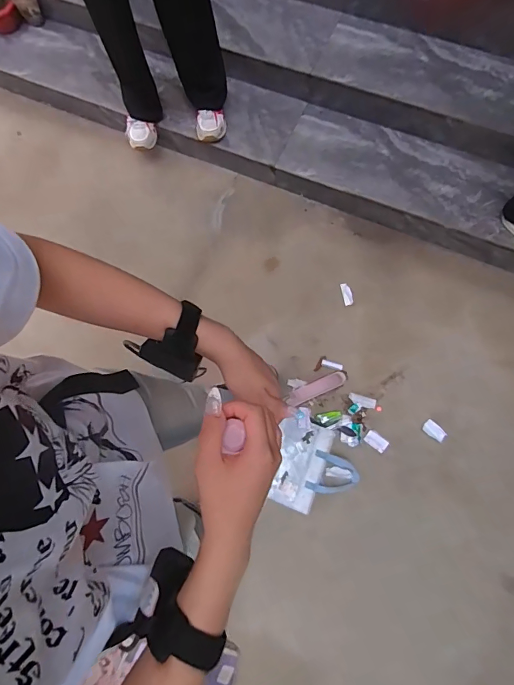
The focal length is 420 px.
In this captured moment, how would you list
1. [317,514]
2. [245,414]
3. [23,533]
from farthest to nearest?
[317,514], [245,414], [23,533]

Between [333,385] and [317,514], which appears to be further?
[317,514]

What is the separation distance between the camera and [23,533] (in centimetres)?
23.7

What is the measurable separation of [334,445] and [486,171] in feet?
3.30

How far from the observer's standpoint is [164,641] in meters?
0.32

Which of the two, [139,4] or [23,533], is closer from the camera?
[23,533]

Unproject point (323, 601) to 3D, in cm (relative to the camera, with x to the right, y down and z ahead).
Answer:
(19.2, 75.1, 121.8)

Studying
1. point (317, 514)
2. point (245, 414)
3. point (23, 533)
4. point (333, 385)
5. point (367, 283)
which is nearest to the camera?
point (23, 533)

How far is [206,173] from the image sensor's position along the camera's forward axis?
1.55 metres

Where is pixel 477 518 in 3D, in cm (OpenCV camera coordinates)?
(60.1, 48.0, 114.7)

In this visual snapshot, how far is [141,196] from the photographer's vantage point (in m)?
1.59

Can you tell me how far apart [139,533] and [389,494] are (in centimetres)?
97.0

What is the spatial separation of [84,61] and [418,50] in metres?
1.21

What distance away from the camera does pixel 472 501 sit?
116.2 cm

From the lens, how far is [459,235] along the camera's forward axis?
4.414ft

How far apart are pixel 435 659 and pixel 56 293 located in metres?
1.28

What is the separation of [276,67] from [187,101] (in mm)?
348

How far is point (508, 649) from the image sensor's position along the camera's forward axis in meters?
1.06

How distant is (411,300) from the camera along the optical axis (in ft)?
4.49

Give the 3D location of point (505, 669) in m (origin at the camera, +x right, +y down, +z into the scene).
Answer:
(0.623, 0.821, 1.053)

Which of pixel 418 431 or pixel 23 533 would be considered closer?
pixel 23 533

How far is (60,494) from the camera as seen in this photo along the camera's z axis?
0.28 meters

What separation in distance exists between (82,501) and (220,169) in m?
1.45
